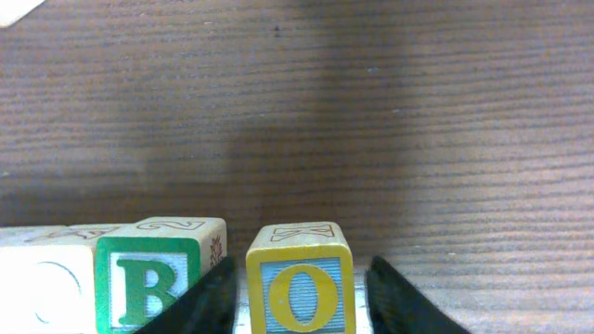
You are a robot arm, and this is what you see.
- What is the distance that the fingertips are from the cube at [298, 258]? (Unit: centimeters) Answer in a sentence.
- The distance separating the cube at [298, 258] from the fingertips is 1.6cm.
